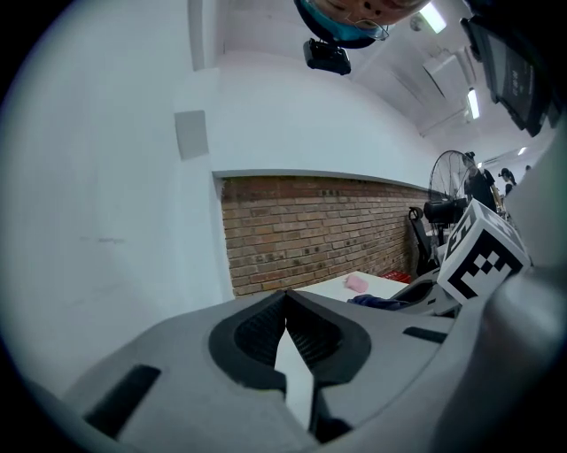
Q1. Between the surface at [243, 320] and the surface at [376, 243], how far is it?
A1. 54.0 inches

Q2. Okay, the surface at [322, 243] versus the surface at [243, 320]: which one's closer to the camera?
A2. the surface at [243, 320]

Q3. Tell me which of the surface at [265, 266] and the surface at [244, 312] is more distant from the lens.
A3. the surface at [265, 266]

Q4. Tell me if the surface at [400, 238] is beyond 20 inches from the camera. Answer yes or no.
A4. yes

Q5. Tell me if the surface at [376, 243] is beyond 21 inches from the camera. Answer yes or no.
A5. yes

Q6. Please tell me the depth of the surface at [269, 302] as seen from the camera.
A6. 3.4 inches

